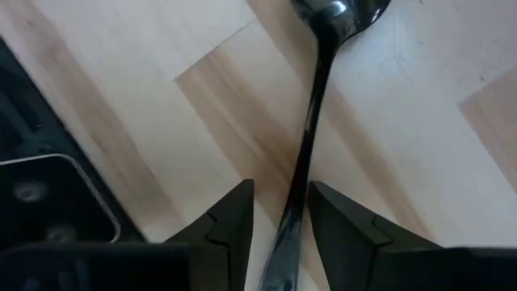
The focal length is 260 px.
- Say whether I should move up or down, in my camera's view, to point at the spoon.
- up
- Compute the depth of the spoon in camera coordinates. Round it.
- 8 centimetres
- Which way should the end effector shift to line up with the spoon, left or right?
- right
